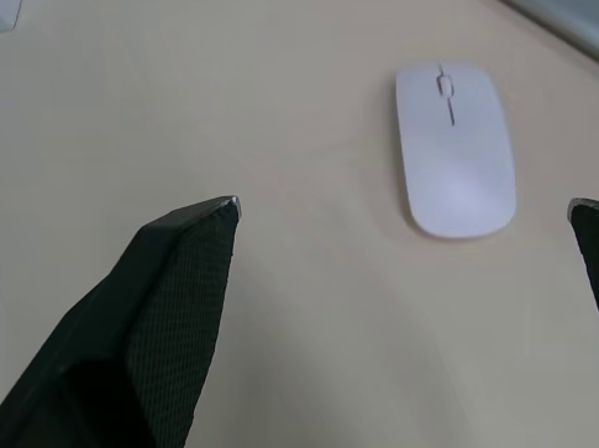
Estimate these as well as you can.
the white mouse real width: 5.5cm
the white mouse distance from viewpoint: 25.6cm
